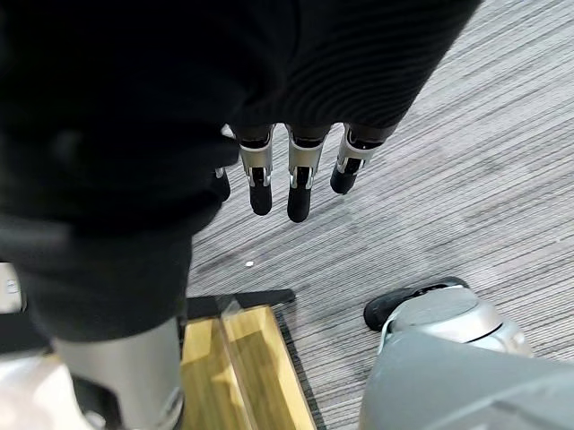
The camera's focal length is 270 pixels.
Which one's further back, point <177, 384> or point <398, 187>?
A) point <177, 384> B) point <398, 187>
B) point <398, 187>
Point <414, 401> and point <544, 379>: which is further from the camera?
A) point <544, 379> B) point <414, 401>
B) point <414, 401>
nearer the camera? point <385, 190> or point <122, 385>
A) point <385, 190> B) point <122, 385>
B) point <122, 385>
